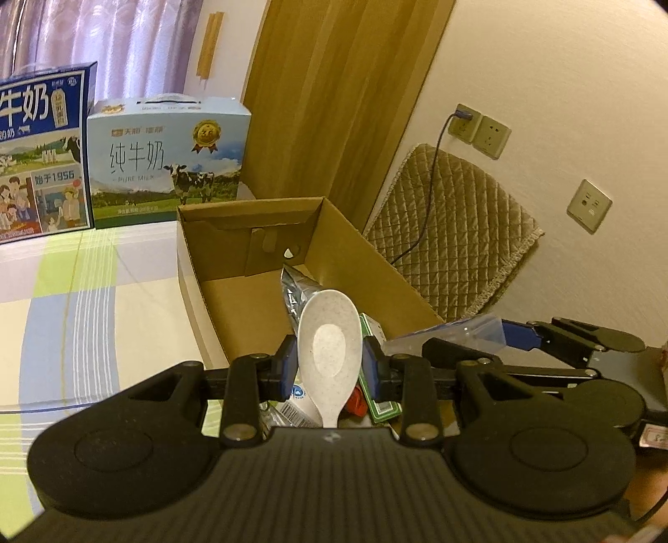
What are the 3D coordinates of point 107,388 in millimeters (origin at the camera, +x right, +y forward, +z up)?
(-248, 259, -134)

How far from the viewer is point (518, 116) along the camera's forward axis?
0.576m

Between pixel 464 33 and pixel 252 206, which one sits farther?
pixel 464 33

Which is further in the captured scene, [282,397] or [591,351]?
[591,351]

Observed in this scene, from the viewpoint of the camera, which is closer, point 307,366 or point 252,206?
point 307,366

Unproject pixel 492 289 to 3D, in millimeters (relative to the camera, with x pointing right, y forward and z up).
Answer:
(360, 633, -49)

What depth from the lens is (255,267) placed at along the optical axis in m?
0.459

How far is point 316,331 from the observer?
159 millimetres

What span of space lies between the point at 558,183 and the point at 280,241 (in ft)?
1.970

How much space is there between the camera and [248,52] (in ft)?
1.705

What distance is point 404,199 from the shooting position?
819mm

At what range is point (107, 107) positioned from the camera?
345 millimetres

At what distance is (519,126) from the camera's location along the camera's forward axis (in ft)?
1.910

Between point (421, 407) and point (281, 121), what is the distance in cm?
68.5

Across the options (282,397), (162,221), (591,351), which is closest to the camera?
(282,397)

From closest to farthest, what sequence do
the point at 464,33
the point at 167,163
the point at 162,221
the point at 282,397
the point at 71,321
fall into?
the point at 282,397
the point at 71,321
the point at 167,163
the point at 162,221
the point at 464,33

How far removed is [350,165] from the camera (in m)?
0.844

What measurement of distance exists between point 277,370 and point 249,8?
752 millimetres

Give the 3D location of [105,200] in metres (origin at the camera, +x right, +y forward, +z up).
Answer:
(-0.373, 0.405, 0.110)

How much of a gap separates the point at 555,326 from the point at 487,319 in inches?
2.28

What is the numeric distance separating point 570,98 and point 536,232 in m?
0.326

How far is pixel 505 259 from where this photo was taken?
608mm

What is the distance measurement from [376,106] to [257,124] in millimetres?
330
